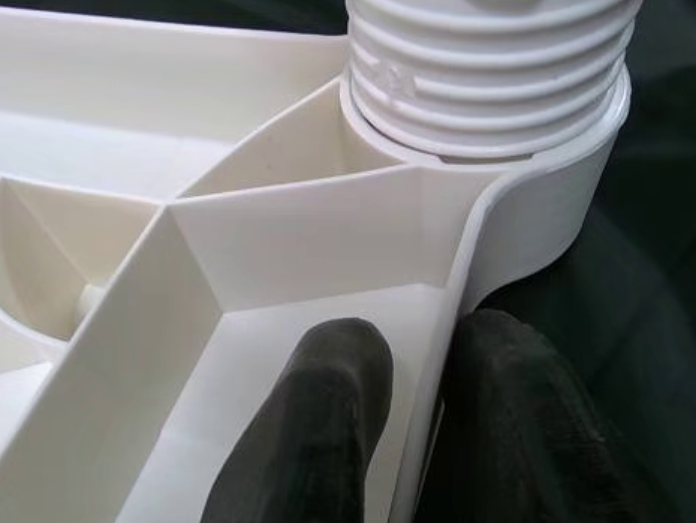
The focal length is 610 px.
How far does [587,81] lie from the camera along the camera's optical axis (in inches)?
4.28

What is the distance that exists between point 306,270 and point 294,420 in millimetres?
79

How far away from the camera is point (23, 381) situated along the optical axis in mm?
145

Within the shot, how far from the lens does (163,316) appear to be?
0.14m

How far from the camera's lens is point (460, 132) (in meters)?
0.12

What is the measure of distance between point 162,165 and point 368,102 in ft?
0.33

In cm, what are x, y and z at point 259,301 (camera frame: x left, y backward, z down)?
(2.1, -14.9, 1.0)

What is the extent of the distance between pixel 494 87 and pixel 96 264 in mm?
107

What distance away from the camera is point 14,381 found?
0.478 ft

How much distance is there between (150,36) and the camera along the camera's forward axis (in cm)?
19.2

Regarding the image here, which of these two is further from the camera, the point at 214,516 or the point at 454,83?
the point at 454,83

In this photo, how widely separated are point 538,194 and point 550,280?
3.7 centimetres

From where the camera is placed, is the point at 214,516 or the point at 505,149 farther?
the point at 505,149

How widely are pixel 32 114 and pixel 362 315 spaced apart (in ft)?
0.54

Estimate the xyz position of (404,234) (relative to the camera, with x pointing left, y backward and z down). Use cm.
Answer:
(-1.2, -13.2, -0.6)

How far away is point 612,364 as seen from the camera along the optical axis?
5.27 inches

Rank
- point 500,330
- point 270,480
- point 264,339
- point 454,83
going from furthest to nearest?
point 264,339, point 454,83, point 500,330, point 270,480

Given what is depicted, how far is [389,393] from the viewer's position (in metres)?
0.09

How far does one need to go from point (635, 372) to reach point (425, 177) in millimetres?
63

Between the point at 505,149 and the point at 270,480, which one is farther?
the point at 505,149

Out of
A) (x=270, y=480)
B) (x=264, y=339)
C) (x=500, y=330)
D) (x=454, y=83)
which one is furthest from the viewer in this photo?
(x=264, y=339)

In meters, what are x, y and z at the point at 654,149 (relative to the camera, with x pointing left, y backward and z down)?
(-0.088, -0.177, -0.032)

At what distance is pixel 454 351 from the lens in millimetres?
93
